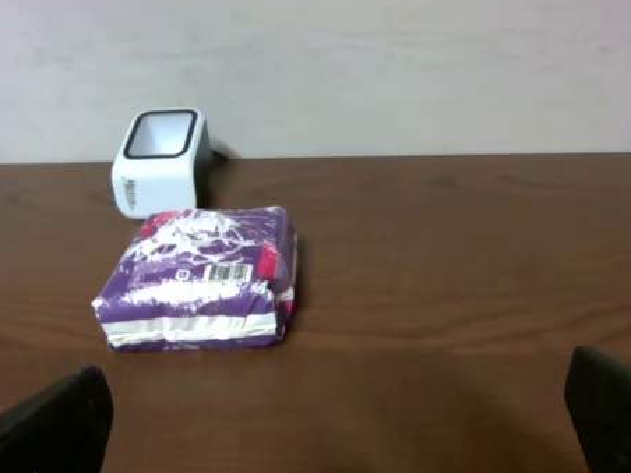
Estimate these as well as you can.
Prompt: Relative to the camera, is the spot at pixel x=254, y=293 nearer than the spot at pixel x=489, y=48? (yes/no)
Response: Yes.

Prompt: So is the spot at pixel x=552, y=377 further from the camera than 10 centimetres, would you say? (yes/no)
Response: Yes.

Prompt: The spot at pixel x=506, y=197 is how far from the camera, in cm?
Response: 49 centimetres.

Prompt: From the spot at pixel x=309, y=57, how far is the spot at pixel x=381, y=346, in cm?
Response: 38 centimetres.

